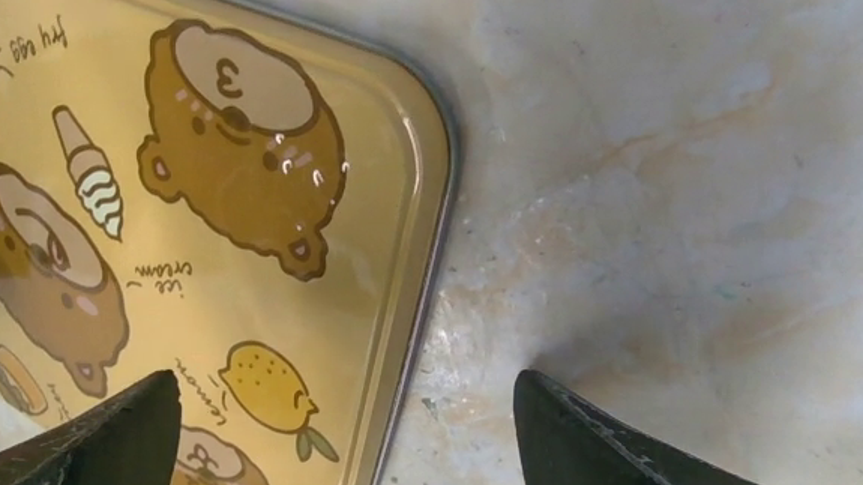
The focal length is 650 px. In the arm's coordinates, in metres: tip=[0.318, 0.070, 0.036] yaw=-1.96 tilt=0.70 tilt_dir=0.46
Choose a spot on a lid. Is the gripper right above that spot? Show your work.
Lid: pixel (194, 152)
Where the gripper would land: (368, 367)
Error right in the picture ≈ -0.048 m
Error up in the picture ≈ 0.046 m
Picture right, in the arm's axes = (cos(yaw), sin(yaw)) = (cos(-1.96), sin(-1.96)) = (-0.379, -0.925)
Picture up, in the arm's axes = (-sin(yaw), cos(yaw)) = (0.925, -0.379)
Move = error right * picture right + error up * picture up = -0.048 * (-0.379, -0.925) + 0.046 * (0.925, -0.379) = (0.061, 0.027) m
Target = tip + move = (0.318, 0.070) + (0.061, 0.027) = (0.379, 0.097) m
Distance to move = sqrt(0.061^2 + 0.027^2) = 0.067 m
Lined up (within 0.02 m)? 0.067 >= 0.02, so no
